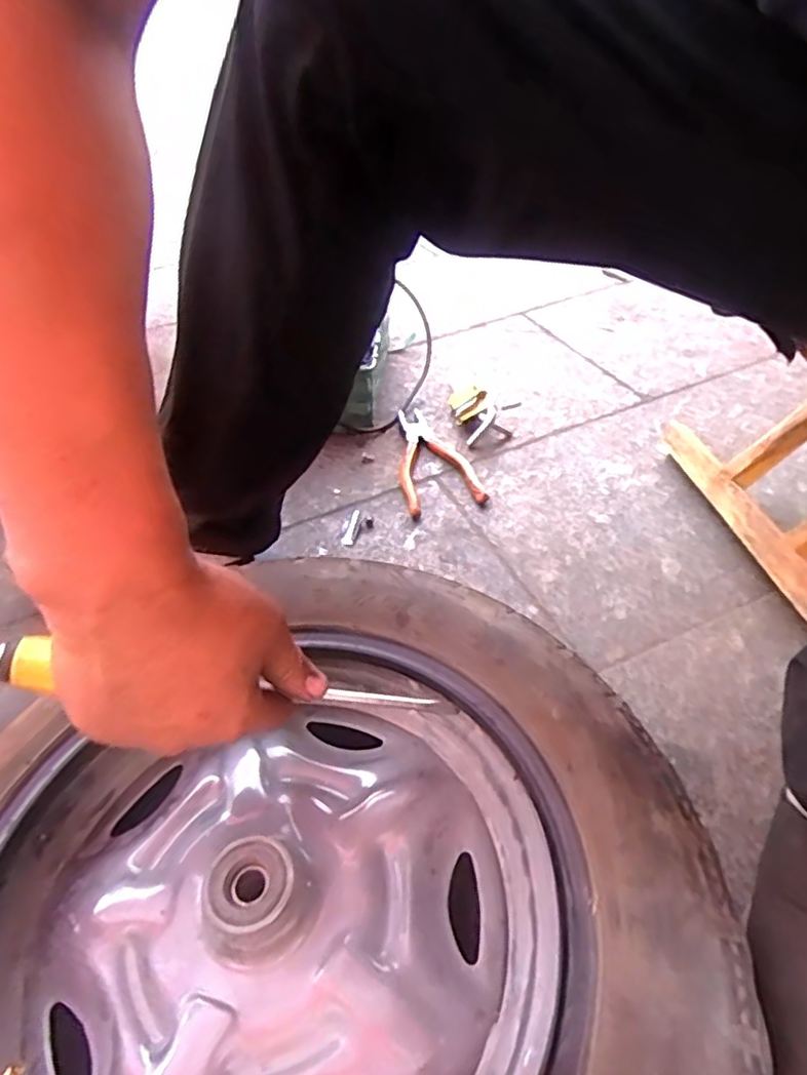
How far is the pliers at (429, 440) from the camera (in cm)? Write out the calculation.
Edges: (416, 408), (416, 520)
Physical size parallel to the image plane ≈ 13.0 cm
Size in the image = 520 − 408 = 112 px
Focal length ≈ 640 px
Depth = focal length × physical size ÷ size in the image = 640 × 13.0 ÷ 112 = 74.3 cm
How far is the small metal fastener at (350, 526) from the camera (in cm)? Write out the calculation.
Edges: (355, 509), (346, 547)
Physical size parallel to the image plane ≈ 4.0 cm
Size in the image = √((355 − 346)² + (547 − 509)²) = 39 px
Depth = focal length × physical size ÷ size in the image = 640 × 4.0 ÷ 39 = 65.6 cm
